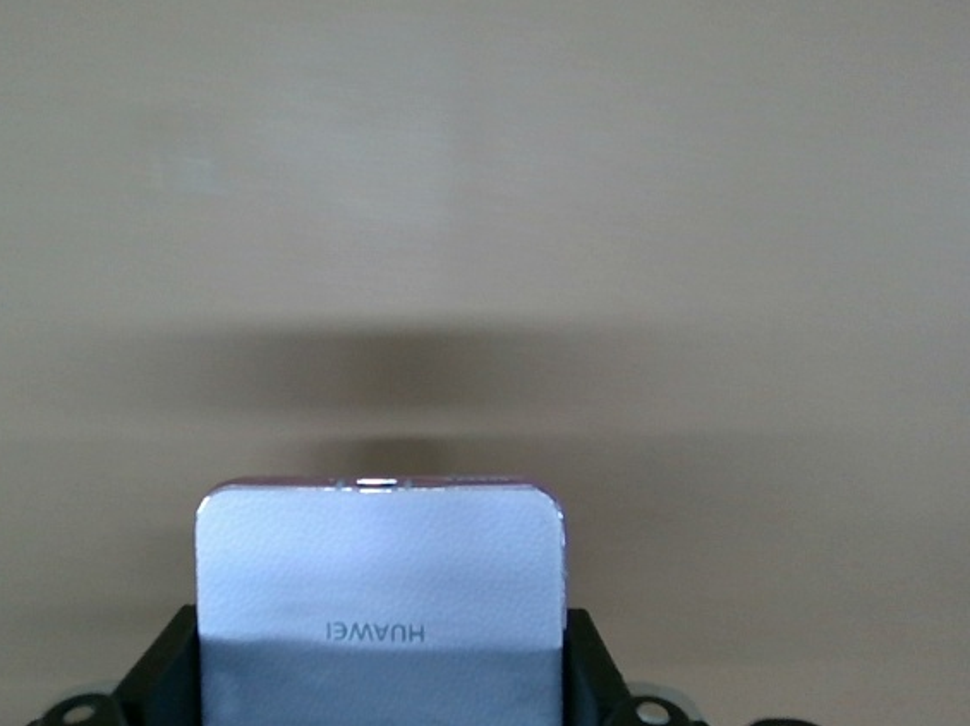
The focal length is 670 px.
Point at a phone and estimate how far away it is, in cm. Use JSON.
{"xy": [383, 615], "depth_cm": 12.9}
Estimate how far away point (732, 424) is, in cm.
23.9
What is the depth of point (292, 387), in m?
0.232
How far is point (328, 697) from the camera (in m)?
0.129
